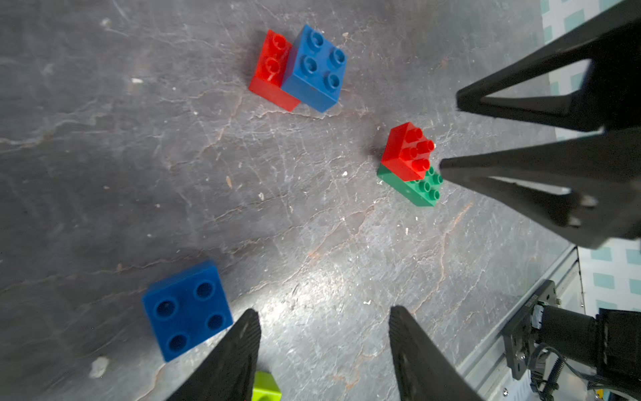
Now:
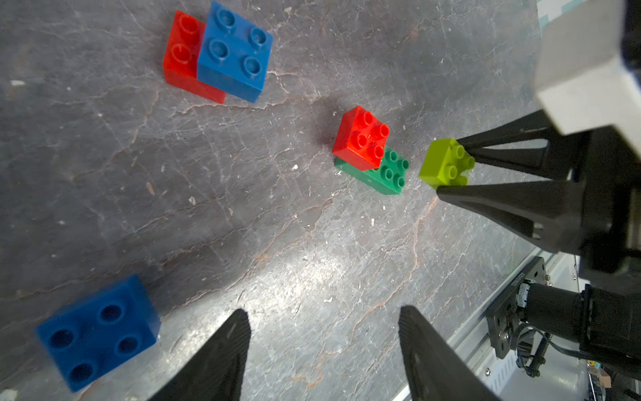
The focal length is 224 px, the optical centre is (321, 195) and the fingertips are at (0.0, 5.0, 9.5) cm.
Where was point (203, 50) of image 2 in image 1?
[297, 64]
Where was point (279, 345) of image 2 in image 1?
[324, 341]
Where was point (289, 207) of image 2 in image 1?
[339, 210]
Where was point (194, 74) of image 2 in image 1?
[279, 84]
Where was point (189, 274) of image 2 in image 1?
[254, 264]
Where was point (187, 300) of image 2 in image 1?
[251, 288]
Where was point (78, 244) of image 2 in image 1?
[169, 226]
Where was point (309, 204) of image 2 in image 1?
[355, 209]
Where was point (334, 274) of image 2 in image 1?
[373, 278]
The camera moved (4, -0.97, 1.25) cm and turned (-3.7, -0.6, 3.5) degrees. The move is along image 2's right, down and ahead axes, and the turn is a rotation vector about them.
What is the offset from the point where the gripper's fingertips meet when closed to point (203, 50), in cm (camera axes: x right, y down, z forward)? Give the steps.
In image 1: (297, 64)
Lens distortion: small
Without the rotation = (297, 64) rotated by (3.7, 0.6, -3.5) degrees = (290, 46)
Parallax in x = 290 - 203 = 87 px
Pixels from centre = 290 - 321 = -31 px
Depth = (focal length · move right - pixels from centre · move ahead) / parallax = (224 · 4 - (-31) · 1.25) / 87 = (896 - (-38.75)) / 87 = 934.75 / 87 = 10.7 cm
Right of the camera ≈ -5.7 cm
Down from the camera ≈ -6.5 cm
Offset = (right, down, depth) - fingertips = (-5.7, -6.5, 10.7) - (0.0, 5.0, 9.5) = (-5.7, -11.5, 1.2) cm
Between the fingers? no
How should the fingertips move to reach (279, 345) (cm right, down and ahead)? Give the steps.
In image 1: (324, 341)
Lens distortion: small
Without the rotation = (324, 341) rotated by (3.7, 0.6, -3.5) degrees = (334, 321)
Parallax in x = 334 - 279 = 55 px
Pixels from centre = 334 - 321 = 13 px
Depth = (focal length · move right - pixels from centre · move ahead) / parallax = (224 · 4 - 13 · 1.25) / 55 = (896 - 16.25) / 55 = 879.75 / 55 = 16.0 cm
Right of the camera ≈ -3.0 cm
Down from the camera ≈ 10.0 cm
Offset = (right, down, depth) - fingertips = (-3.0, 10.0, 16.0) - (0.0, 5.0, 9.5) = (-3.0, 5.0, 6.5) cm
Between the fingers? no
